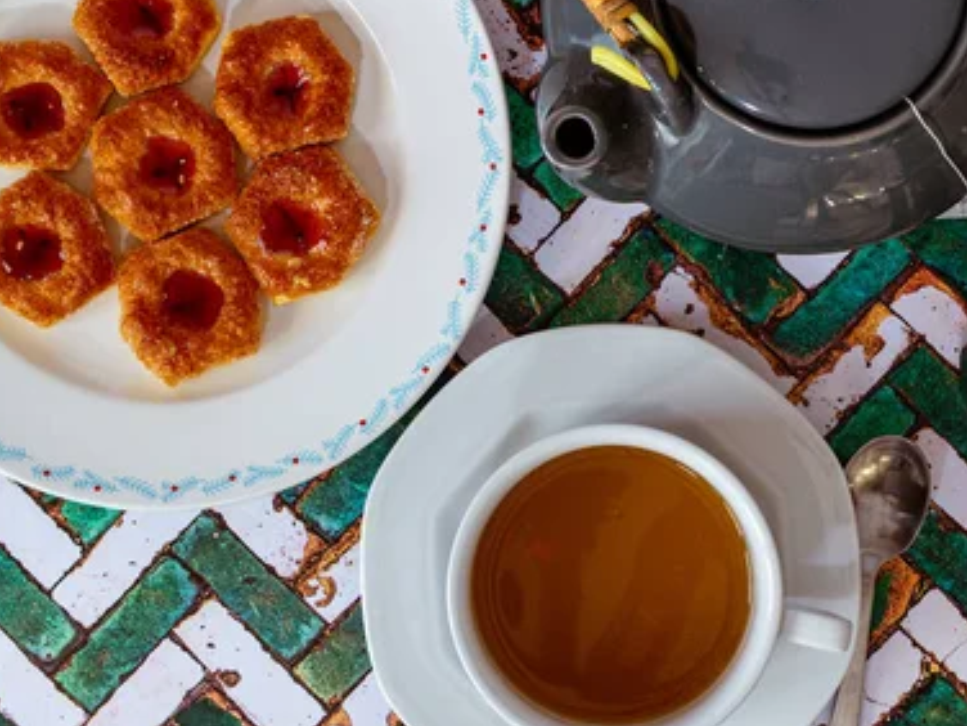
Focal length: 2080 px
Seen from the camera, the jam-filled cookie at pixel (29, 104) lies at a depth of 0.645 m.
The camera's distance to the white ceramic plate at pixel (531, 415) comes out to 0.627 m.
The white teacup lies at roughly 0.600 m from the camera.
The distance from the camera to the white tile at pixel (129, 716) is 0.658 m.
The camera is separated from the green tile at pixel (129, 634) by 0.656 m.
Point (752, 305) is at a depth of 0.649 m.
